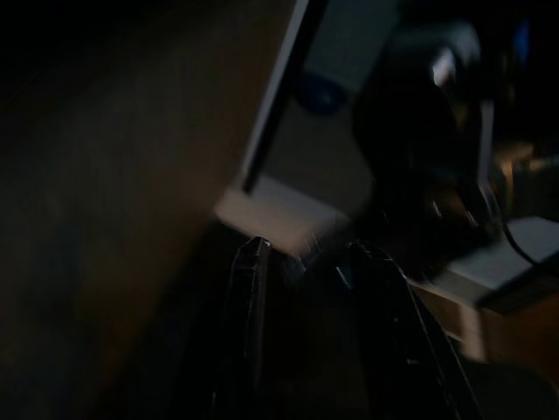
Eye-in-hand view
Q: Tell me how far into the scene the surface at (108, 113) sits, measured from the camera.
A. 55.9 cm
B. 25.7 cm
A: B
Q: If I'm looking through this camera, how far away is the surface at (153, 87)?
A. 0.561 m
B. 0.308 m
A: B
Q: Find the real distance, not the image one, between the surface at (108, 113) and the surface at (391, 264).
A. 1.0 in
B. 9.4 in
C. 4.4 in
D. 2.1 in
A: B
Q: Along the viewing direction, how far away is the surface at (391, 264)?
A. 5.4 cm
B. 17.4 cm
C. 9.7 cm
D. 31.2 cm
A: C
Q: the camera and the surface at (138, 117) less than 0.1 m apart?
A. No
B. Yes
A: A
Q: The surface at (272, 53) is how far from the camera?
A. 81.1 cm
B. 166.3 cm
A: A
